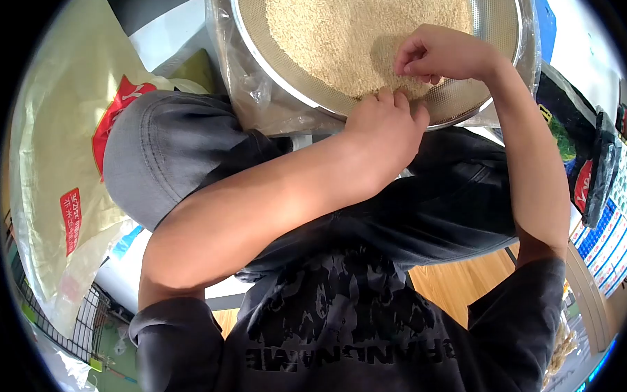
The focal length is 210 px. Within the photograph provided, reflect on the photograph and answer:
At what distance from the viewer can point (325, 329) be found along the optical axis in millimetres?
191

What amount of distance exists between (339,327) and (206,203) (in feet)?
0.59

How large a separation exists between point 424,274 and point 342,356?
2.769 feet

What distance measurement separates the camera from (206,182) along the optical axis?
0.18 m

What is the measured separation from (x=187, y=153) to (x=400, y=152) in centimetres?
19.8

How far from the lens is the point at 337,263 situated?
244mm

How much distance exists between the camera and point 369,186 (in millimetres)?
171

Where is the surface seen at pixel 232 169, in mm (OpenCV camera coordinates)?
(-85, -28, 208)

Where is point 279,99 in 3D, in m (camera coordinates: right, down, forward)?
(-0.049, -0.137, 0.278)

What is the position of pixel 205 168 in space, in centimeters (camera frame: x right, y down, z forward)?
(-10.3, -2.6, 18.0)

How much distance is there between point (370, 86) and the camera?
0.27 m

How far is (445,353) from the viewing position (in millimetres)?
121

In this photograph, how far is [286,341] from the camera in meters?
0.16

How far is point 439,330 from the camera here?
0.14 metres

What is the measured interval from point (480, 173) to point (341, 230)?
23.8 cm

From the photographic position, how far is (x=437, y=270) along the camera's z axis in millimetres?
799
